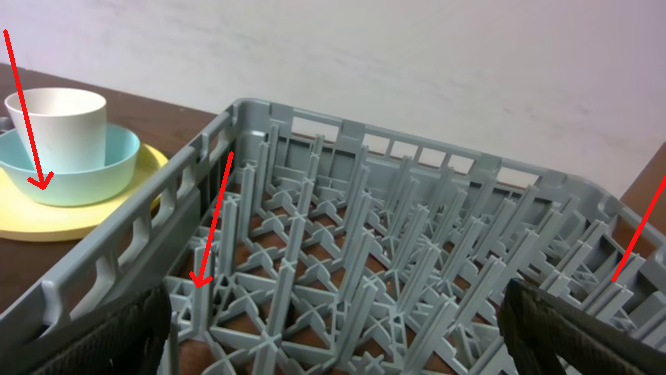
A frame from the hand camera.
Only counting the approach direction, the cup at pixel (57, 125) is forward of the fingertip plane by twenty-two centimetres.
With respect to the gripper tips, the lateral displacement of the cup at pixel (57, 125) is twenty-four centimetres to the left.
